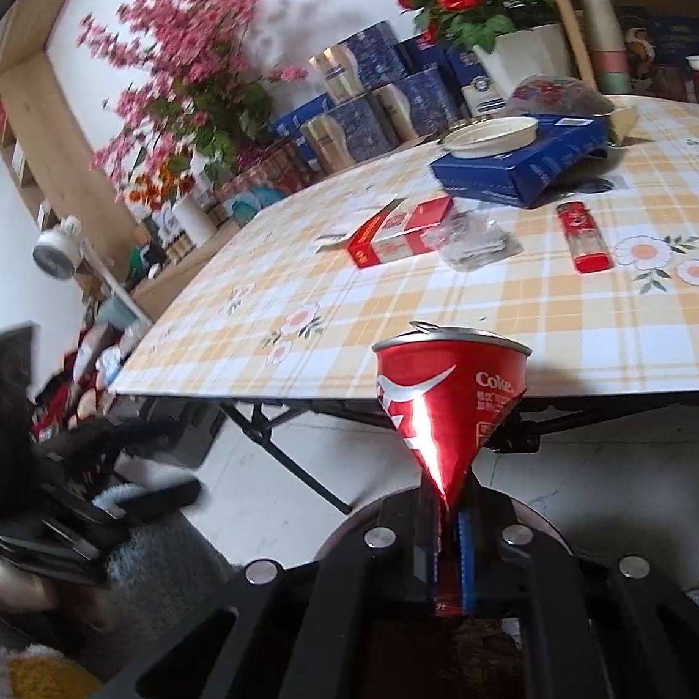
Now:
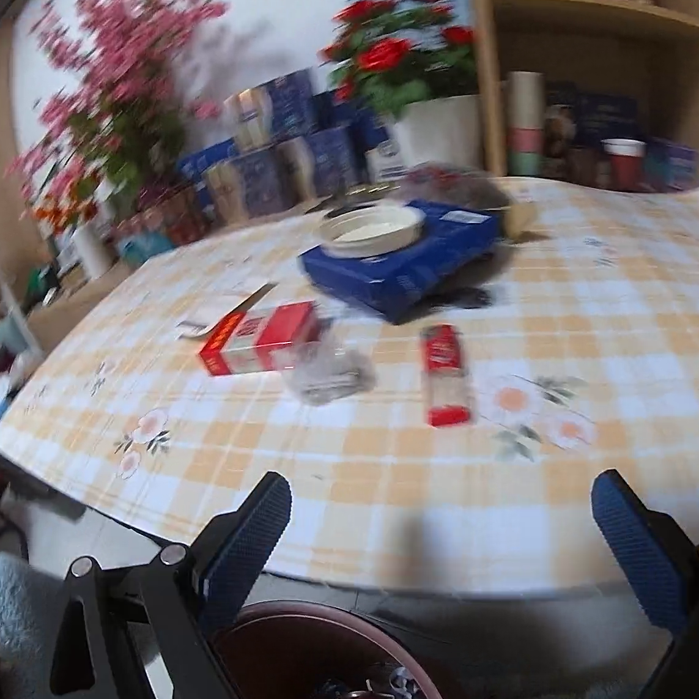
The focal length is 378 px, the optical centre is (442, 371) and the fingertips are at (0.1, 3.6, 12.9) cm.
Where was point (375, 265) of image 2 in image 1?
[505, 158]
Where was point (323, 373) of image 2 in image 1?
[477, 241]
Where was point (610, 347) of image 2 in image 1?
out of view
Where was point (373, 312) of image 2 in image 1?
[507, 201]
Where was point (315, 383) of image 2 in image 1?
[470, 250]
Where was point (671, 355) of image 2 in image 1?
out of view
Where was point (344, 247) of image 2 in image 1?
[473, 148]
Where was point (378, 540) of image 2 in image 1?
[543, 359]
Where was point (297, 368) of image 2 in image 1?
[452, 240]
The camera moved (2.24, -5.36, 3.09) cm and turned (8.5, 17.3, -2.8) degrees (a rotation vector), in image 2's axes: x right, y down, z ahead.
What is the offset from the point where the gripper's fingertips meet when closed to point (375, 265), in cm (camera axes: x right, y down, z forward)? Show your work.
Same point in image 1: (505, 158)
Lens distortion: too large to triangulate
Depth: about 27.1 cm
Right of the camera: about -5.0 cm
Down from the camera: about -7.9 cm
From the fingertips = (right, down, depth) - fingertips = (-5.0, -7.9, 27.1) - (0.1, 3.6, 12.9) = (-5.1, -11.5, 14.2) cm
Is that point where the fingertips would close? no
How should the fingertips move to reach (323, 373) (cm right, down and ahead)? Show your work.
Same point in image 1: (477, 241)
Lens distortion: small
With the camera's turn undone = (477, 241) rotated by (-8.5, -17.3, 2.8) degrees = (367, 299)
Parallax in y = 299 - 373 = -74 px
Pixels from centre = 299 - 371 = -72 px
Depth = (focal length * move down - pixels from centre * move ahead) / parallax = (378 * (-5.36) - (-72) * 3.09) / (-74) = (-2026.08 - (-222.48)) / (-74) = -1803.6 / (-74) = 24.4 cm
Right of the camera: about -8.0 cm
Down from the camera: about 0.1 cm
From the fingertips = (right, down, depth) - fingertips = (-8.0, 0.1, 24.4) - (0.1, 3.6, 12.9) = (-8.1, -3.5, 11.5) cm
Is that point where the fingertips would close? no
